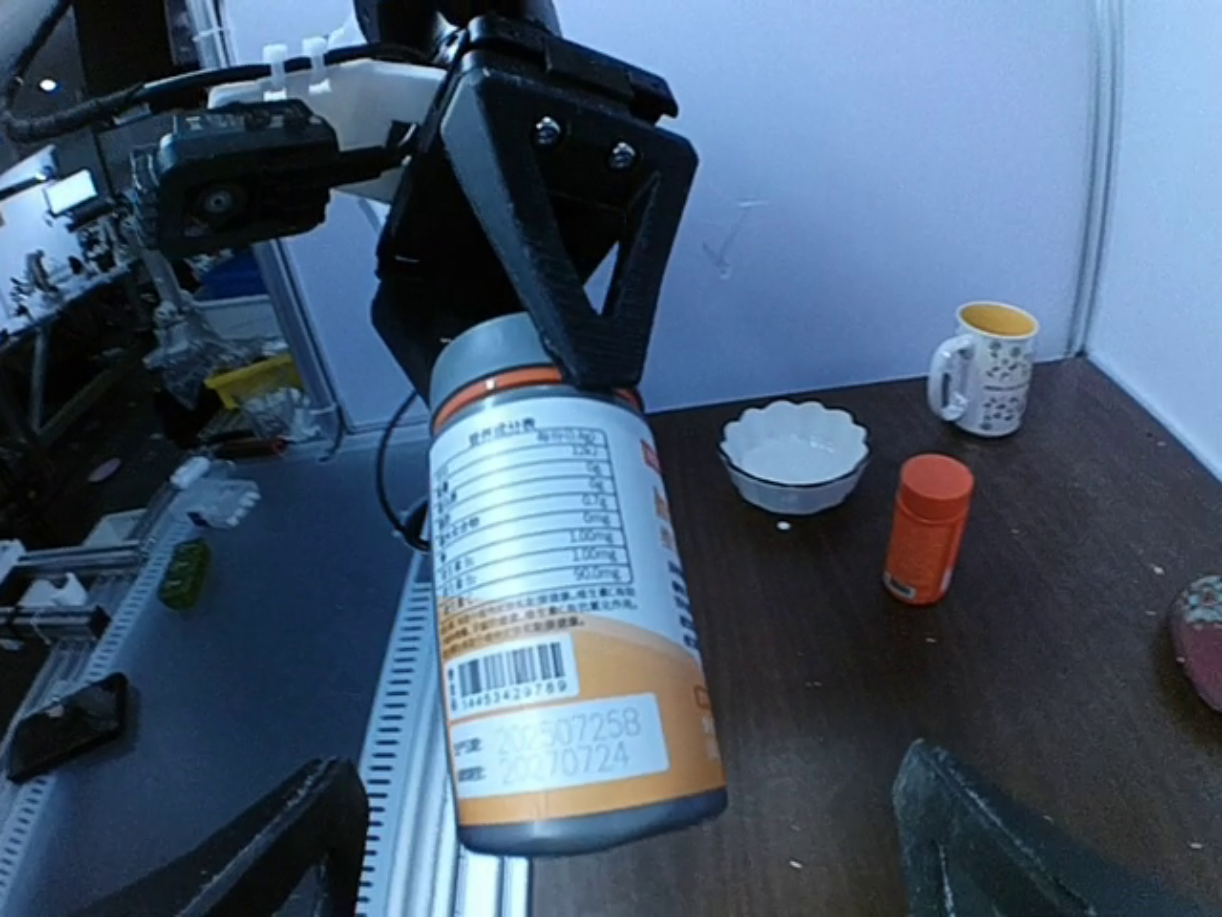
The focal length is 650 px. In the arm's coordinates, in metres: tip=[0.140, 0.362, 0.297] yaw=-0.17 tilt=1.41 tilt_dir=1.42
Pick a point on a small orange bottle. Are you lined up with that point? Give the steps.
Small orange bottle: at (928, 526)
Where the gripper would land, going straight down: (630, 800)
Error right in the image ≈ 0.185 m
Error up in the image ≈ 0.267 m
Image right, in the arm's axes = (cos(yaw), sin(yaw)) = (cos(-0.17), sin(-0.17)) = (0.986, -0.169)
Image up, in the arm's axes = (-sin(yaw), cos(yaw)) = (0.169, 0.986)
Move = error right × image right + error up × image up = 0.185 × (0.986, -0.169) + 0.267 × (0.169, 0.986) = (0.228, 0.232) m
Target = tip + move = (0.140, 0.362) + (0.228, 0.232) = (0.368, 0.594) m
Distance to move = √(0.228² + 0.232²) = 0.325 m
Lined up (within 0.02 m)? 0.325 ≥ 0.02, so no
